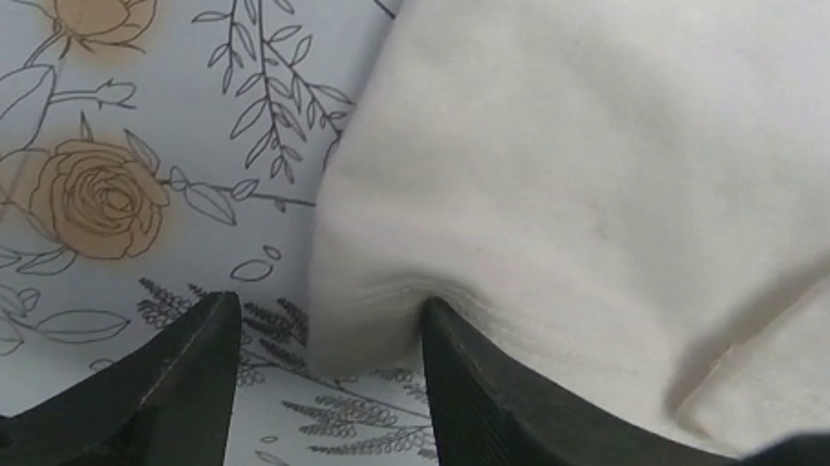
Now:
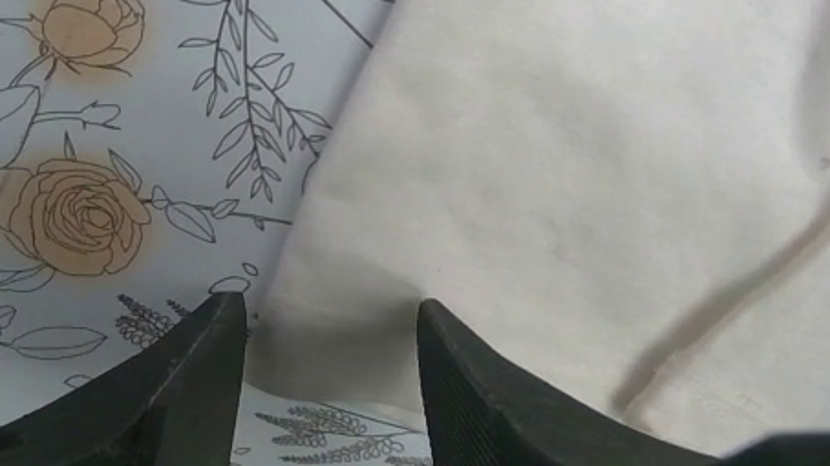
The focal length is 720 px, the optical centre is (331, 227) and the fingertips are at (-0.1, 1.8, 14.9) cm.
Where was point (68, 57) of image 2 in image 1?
[81, 35]
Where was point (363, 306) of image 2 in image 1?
[393, 290]
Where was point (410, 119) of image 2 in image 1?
[436, 92]
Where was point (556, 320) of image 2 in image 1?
[601, 307]
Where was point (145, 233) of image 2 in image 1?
[164, 215]
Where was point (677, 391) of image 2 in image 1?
[733, 390]
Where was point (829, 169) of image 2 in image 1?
out of view
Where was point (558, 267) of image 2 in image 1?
[602, 248]
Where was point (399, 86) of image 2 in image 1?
[424, 58]
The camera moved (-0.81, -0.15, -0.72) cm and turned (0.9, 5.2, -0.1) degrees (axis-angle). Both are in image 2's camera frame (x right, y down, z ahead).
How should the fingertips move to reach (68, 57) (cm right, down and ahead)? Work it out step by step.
Match in image 1: (81, 35)
Lens distortion: small
With the camera's turn undone = (81, 35) rotated by (-0.9, -5.2, 0.1) degrees = (7, 40)
Shift in x = 7 - 68 = -61 px
Pixels from centre = 7 - 331 = -324 px
Depth = (focal length * move right - pixels from centre * move ahead) / shift = (720 * (-0.81) - (-324) * (-0.72)) / (-61) = (-583.2 - 233.28) / (-61) = -816.48 / (-61) = 13.4 cm
Right of the camera = (x - centre x) * depth / focal length = (68 - 331) * 13.4 / 720 = -4.9 cm
Down from the camera = (y - centre y) * depth / focal length = (57 - 227) * 13.4 / 720 = -3.2 cm
From the fingertips = (right, down, depth) - fingertips = (-4.9, -3.2, 13.4) - (-0.1, 1.8, 14.9) = (-4.8, -5.0, -1.5) cm
Would the fingertips close on that exact spot? no
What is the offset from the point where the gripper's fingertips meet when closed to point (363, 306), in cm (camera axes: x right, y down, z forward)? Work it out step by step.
Match in image 1: (393, 290)
Lens distortion: small
With the camera's turn undone = (393, 290) rotated by (-0.9, -5.2, 0.1) degrees = (327, 301)
Shift in x = 327 - 363 = -36 px
Pixels from centre = 327 - 331 = -4 px
Depth = (focal length * move right - pixels from centre * move ahead) / shift = (720 * (-0.81) - (-4) * (-0.72)) / (-36) = (-583.2 - 2.88) / (-36) = -586.08 / (-36) = 16.3 cm
Right of the camera = (x - centre x) * depth / focal length = (363 - 331) * 16.3 / 720 = 0.7 cm
Down from the camera = (y - centre y) * depth / focal length = (306 - 227) * 16.3 / 720 = 1.8 cm
From the fingertips = (right, down, depth) - fingertips = (0.7, 1.8, 16.3) - (-0.1, 1.8, 14.9) = (0.8, 0.0, 1.4) cm
Would the fingertips close on that exact spot? maybe
